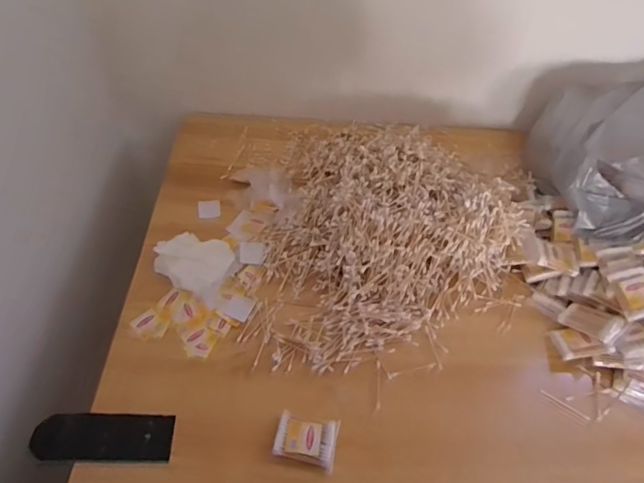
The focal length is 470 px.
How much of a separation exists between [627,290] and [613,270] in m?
0.040

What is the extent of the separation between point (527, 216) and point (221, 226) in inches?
21.40

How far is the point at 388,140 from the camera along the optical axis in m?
0.922

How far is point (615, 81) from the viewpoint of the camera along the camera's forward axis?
0.950 metres

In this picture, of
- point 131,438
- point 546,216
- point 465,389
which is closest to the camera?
point 131,438

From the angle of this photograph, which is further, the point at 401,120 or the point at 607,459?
the point at 401,120

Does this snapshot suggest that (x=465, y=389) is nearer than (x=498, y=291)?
Yes

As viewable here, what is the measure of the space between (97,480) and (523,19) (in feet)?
3.404

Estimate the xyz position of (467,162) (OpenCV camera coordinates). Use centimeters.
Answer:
(30.9, -16.9, 100.9)

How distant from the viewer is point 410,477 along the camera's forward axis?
2.037 feet

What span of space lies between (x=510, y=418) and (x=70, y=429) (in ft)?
1.971

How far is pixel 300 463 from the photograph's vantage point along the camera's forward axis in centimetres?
60.7

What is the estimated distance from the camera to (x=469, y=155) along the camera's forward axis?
102.6cm

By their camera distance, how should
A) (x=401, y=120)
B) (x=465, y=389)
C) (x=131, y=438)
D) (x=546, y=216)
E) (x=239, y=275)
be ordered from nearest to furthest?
1. (x=131, y=438)
2. (x=465, y=389)
3. (x=239, y=275)
4. (x=546, y=216)
5. (x=401, y=120)

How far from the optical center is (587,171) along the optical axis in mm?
778

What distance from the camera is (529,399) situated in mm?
696

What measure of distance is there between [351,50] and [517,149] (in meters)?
0.431

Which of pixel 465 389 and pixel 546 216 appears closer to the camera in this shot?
pixel 465 389

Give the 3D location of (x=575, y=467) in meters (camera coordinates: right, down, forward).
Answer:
(0.342, 0.305, 0.639)

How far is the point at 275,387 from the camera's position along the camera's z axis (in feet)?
2.190

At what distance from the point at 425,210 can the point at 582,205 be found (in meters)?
0.259

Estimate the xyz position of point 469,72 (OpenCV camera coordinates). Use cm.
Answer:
(30.7, -35.3, 98.7)

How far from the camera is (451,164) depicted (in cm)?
86.8
